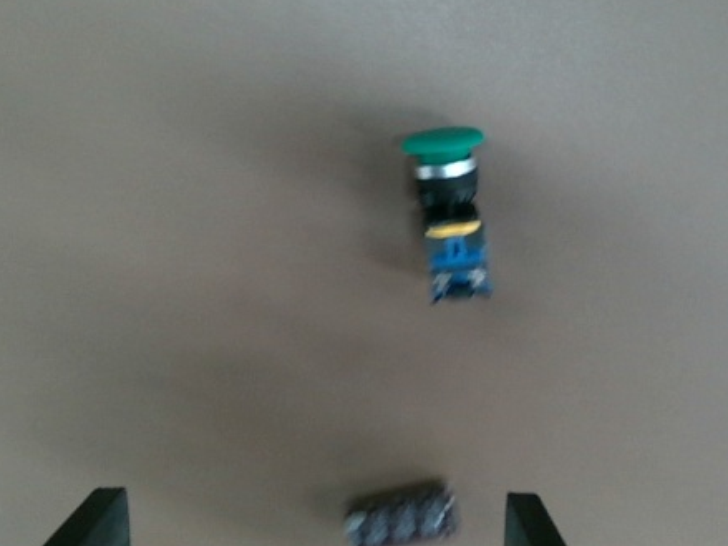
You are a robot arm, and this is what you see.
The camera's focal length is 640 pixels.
> For the gripper to avoid the small black ribbed cylinder, is the correct image-space direction down or up?
1) up 2) down
1
> In which horizontal direction in the image must the small black ribbed cylinder be moved to line up with the gripper?
1) left 2) right
1
> Which sideways move, left or right, gets the gripper away from the button?
1) right 2) left
2
> Which vertical direction, in this photo, should the gripper move to put distance between itself and the button?
1) down 2) up
1
